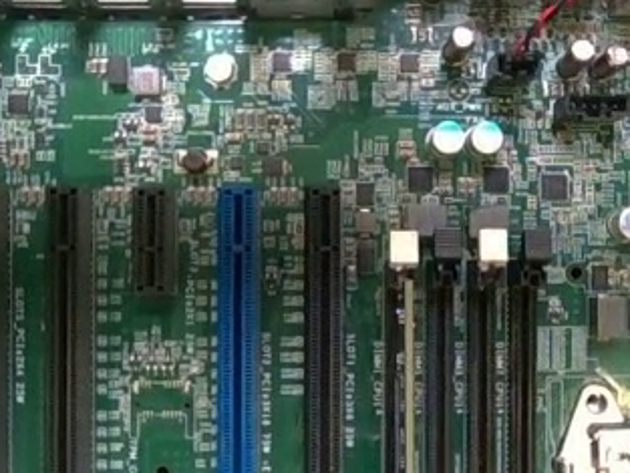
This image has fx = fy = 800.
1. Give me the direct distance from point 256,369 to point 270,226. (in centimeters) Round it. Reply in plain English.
About 4 cm, straight-line.
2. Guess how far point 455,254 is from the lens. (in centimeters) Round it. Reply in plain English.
Estimated at 18 cm.
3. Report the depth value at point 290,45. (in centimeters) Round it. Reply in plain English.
Its depth is about 20 cm.
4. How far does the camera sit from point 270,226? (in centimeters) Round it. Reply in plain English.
Approximately 20 cm.
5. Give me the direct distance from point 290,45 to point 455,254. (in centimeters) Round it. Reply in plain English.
Somewhere around 7 cm.
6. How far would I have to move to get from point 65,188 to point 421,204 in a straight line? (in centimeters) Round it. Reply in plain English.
I'd say 9 cm.
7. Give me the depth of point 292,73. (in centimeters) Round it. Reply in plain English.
Depth: 20 cm.
